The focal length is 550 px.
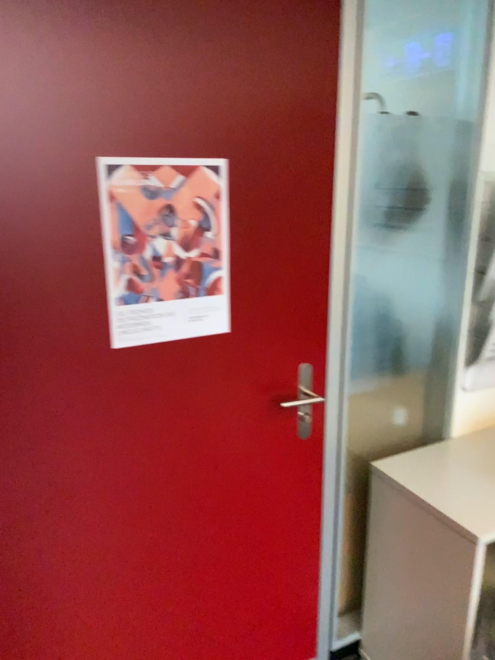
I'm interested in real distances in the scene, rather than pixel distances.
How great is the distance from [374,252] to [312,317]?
153 cm

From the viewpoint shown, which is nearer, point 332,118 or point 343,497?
point 332,118

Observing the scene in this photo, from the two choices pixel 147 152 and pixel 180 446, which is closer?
pixel 147 152

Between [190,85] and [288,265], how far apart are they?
0.49 meters

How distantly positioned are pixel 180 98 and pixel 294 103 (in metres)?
0.29

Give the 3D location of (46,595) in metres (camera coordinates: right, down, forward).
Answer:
(-0.48, 0.65, 1.31)

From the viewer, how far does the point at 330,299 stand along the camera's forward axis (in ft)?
4.86

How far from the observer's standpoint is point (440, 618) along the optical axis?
1.55 metres

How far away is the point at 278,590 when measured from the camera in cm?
166

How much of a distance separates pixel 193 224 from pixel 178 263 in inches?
3.8

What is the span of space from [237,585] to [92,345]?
2.79 ft

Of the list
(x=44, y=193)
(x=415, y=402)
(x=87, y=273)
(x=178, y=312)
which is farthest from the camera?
(x=415, y=402)

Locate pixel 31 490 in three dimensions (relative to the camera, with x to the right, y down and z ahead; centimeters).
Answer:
(-49, 38, 123)

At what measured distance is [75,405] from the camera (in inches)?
48.8

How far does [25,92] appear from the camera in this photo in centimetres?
105

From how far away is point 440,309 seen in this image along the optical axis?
5.95 ft

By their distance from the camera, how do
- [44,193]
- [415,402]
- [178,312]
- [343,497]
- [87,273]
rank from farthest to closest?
[415,402] → [343,497] → [178,312] → [87,273] → [44,193]

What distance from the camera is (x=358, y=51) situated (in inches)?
53.2

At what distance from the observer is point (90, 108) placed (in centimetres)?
111

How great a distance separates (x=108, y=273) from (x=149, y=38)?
19.4 inches

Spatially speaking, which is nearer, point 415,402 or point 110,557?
point 110,557

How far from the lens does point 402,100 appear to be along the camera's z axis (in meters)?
1.99

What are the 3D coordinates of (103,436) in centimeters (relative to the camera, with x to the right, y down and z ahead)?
(-34, 27, 129)
